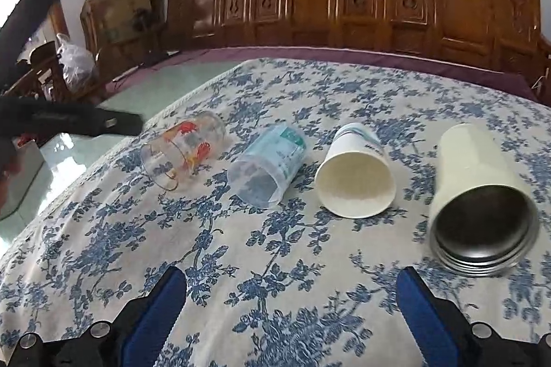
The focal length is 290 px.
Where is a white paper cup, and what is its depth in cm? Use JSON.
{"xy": [356, 174], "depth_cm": 24.3}
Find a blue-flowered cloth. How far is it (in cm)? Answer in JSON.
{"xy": [292, 345], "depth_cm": 18.0}
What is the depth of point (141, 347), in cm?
7.1
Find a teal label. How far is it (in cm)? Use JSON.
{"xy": [291, 135], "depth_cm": 29.1}
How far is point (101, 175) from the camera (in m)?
0.378
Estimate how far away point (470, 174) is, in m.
0.169
